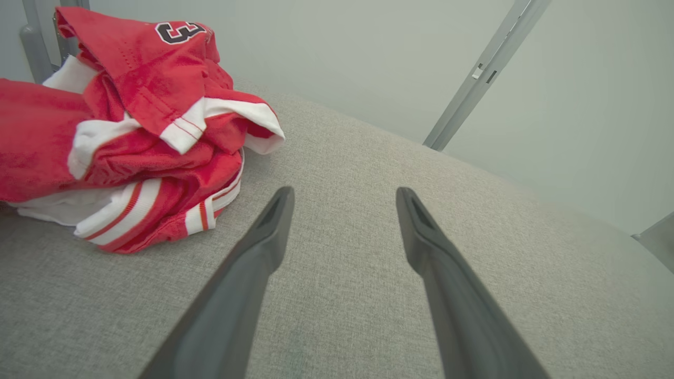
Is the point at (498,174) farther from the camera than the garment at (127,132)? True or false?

True

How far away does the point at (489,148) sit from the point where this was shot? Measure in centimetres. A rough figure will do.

Approx. 80 cm

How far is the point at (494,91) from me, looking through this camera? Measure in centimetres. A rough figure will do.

Approx. 70 cm

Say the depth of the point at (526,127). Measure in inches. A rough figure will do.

Approx. 30 in

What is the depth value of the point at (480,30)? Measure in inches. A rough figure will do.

Approx. 24 in

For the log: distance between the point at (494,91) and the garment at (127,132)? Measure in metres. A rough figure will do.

Approx. 0.81 m

